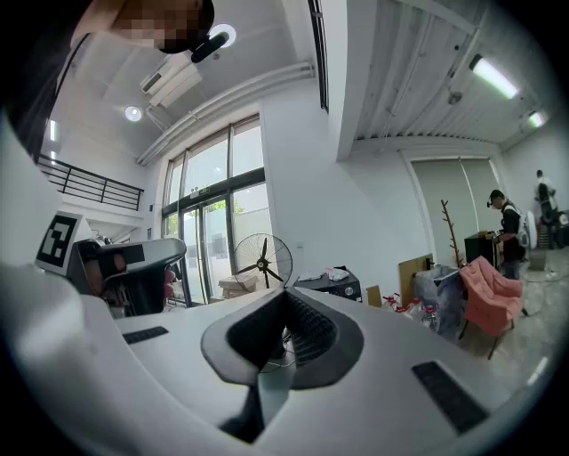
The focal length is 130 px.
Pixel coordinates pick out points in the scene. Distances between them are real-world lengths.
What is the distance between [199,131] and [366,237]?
578.0 centimetres

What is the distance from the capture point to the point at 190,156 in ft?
13.936

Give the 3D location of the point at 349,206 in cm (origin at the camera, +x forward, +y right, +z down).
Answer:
(222.2, 115.0, -31.9)

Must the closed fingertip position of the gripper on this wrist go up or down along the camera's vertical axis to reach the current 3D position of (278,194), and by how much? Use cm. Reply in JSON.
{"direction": "up", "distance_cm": 63.0}

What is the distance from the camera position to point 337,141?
5.905 feet

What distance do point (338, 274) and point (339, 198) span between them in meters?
1.427

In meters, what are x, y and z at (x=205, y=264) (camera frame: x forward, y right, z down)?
(3.380, -2.208, 1.141)

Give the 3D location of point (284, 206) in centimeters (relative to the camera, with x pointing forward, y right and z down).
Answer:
(251.7, 0.8, -34.2)

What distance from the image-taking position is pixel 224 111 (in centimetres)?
335.6

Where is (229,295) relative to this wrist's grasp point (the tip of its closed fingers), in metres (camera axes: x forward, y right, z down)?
(2.295, -1.087, 1.365)

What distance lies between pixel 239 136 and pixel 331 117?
3.093m

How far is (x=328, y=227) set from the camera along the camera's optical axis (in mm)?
2280

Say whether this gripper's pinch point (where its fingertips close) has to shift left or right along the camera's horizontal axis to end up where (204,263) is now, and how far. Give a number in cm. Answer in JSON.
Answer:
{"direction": "left", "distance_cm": 224.1}

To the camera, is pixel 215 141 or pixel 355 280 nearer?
pixel 355 280

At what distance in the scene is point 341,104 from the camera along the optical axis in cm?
116.1

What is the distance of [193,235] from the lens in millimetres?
3657

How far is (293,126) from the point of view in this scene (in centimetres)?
265.9

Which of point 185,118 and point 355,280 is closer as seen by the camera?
point 355,280

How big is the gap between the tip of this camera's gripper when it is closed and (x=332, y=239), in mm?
2308

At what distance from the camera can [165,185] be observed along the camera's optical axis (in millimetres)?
4405

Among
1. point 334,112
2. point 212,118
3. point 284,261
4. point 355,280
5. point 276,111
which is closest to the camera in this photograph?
point 355,280

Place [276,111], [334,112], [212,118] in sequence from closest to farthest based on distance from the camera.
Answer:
[334,112]
[276,111]
[212,118]

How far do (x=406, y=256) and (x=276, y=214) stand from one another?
2.527 m

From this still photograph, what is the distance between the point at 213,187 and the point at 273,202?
82.34 inches

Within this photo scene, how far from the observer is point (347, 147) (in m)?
1.901

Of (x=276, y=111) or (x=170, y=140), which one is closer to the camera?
(x=276, y=111)

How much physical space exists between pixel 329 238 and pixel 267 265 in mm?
1150
